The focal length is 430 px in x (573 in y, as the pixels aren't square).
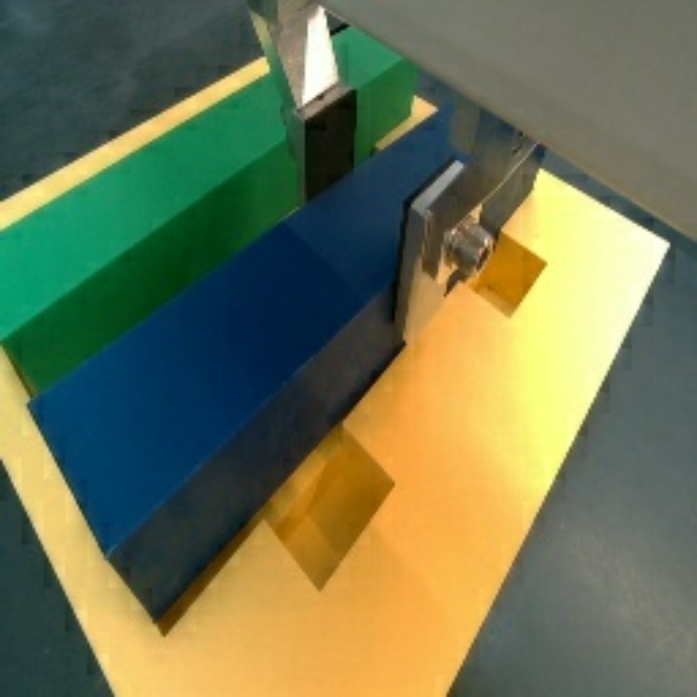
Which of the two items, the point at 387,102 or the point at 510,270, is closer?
the point at 510,270

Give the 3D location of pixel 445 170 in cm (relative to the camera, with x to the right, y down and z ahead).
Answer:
(2.7, -3.6, 11.1)

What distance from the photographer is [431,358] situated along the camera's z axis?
152 millimetres

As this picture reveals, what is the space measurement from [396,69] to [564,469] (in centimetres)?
16.1

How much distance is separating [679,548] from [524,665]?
0.263ft

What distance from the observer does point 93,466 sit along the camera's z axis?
0.299ft

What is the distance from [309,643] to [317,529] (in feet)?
0.133

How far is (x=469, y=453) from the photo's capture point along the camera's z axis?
5.25 inches

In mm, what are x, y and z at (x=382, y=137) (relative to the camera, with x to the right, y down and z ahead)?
(22, -83, 221)

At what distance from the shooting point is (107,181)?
0.155 metres

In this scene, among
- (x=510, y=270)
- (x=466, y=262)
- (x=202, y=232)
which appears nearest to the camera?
(x=466, y=262)

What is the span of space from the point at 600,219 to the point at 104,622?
0.219 m

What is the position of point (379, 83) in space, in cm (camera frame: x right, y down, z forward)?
(1.9, -9.5, 20.0)

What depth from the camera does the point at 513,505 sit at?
0.125m

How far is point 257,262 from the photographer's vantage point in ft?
0.410

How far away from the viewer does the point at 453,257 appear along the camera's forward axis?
0.362 ft

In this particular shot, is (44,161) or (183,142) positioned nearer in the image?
(183,142)

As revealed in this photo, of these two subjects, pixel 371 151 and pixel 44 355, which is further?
pixel 371 151

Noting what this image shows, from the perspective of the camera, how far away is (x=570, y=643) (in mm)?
156

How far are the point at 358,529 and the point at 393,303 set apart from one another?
0.059 meters

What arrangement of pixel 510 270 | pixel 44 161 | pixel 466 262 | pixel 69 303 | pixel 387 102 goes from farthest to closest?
pixel 44 161
pixel 387 102
pixel 510 270
pixel 69 303
pixel 466 262

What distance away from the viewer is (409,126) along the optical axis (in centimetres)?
22.6

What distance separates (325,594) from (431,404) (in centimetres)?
5.7
